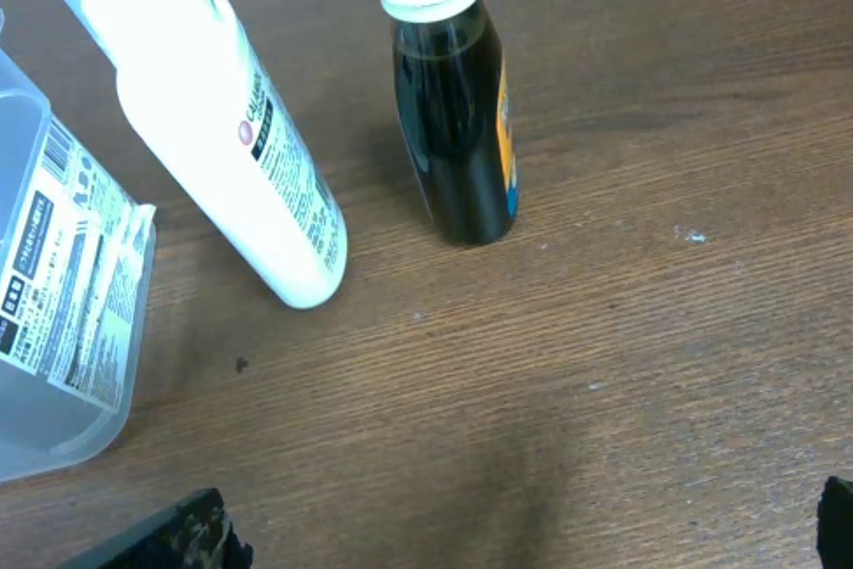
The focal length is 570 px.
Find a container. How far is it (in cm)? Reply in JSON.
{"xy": [204, 107], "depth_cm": 14.5}
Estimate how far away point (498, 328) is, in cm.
21.0
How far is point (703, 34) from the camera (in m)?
0.27
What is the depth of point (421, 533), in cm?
17.9
